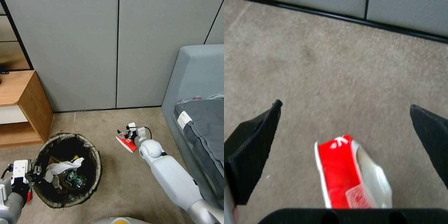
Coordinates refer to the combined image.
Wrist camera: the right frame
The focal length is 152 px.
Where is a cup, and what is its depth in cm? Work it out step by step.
Location: (344, 174)
Edge pixels: (320, 181), (382, 168)
Apparent size = √((382 - 320)² + (181 - 168)²) = 63 px
True size ≈ 8.8 cm
Depth = focal length × true size / apparent size = 152 × 8.8 / 63 = 21.2 cm
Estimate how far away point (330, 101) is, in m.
0.294
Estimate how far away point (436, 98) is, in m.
0.288
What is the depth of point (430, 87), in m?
0.299
